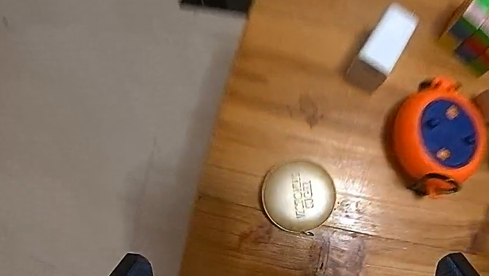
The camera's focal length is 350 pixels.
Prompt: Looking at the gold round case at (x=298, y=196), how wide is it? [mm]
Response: I'd estimate 63 mm.

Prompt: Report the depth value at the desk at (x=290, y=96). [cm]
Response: Around 31.2 cm.

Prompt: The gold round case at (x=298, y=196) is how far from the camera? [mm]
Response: About 283 mm from the camera.

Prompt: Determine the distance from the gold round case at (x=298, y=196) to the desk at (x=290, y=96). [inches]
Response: My estimate is 3.6 in.

